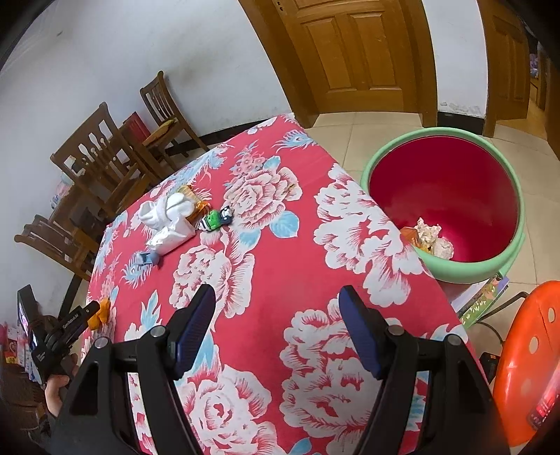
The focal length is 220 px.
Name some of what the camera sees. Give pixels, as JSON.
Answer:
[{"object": "orange plastic stool", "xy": [532, 350]}]

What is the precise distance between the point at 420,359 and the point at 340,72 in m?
1.594

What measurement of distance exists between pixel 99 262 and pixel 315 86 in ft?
5.274

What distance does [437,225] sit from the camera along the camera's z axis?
375 mm

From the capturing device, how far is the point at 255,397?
0.450ft

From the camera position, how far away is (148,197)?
44.1cm

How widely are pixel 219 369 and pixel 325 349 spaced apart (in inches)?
3.84

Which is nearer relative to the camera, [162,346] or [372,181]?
[162,346]

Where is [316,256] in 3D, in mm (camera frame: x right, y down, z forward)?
(35, 23, 196)

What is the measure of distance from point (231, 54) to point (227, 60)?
0.061 metres

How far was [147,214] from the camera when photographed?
27.2cm

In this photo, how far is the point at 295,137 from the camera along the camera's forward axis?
336 millimetres

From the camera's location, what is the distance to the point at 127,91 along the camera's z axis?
4.800 feet

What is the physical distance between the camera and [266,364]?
0.501ft

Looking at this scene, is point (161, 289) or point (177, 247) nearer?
point (161, 289)

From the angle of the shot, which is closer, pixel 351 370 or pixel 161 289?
pixel 351 370

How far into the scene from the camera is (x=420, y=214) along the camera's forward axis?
395 millimetres

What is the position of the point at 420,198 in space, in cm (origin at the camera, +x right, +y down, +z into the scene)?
(28.6, -6.7, 36.1)
